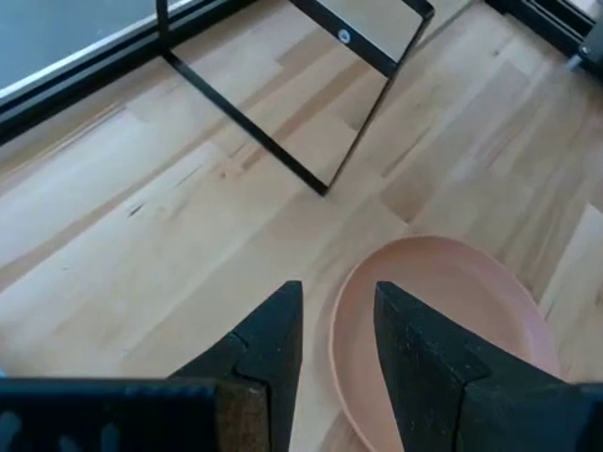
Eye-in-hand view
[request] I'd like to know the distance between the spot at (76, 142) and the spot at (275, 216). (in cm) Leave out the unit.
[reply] 17.0
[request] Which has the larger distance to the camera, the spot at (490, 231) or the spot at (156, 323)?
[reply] spot at (490, 231)
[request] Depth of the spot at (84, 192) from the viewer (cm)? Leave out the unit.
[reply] 31.0
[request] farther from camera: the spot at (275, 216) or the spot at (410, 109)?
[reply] spot at (410, 109)
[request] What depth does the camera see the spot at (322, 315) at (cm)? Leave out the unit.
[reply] 31.1
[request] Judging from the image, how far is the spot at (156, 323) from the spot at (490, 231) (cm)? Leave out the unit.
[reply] 30.3
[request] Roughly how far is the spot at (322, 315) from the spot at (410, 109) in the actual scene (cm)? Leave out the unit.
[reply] 24.3
